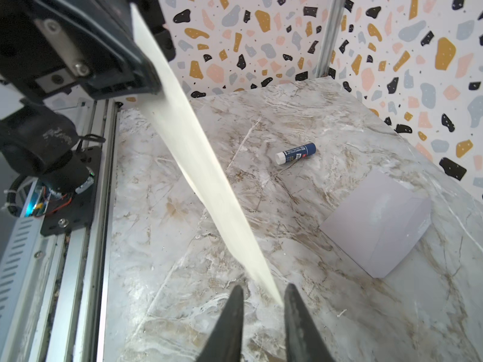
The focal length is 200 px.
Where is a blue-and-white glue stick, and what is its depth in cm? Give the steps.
Pixel: (306, 150)
Edge pixels: (275, 160), (315, 147)
Size in pixels = sqrt((315 - 275)^2 + (160 - 147)^2) = 42 px
True size: about 10.2 cm
Distance from the camera = focal length * true size / size in pixels = 200 * 10.2 / 42 = 48.6 cm
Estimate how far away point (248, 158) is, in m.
0.475
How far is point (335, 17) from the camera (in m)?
0.674
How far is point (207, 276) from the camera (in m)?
0.314
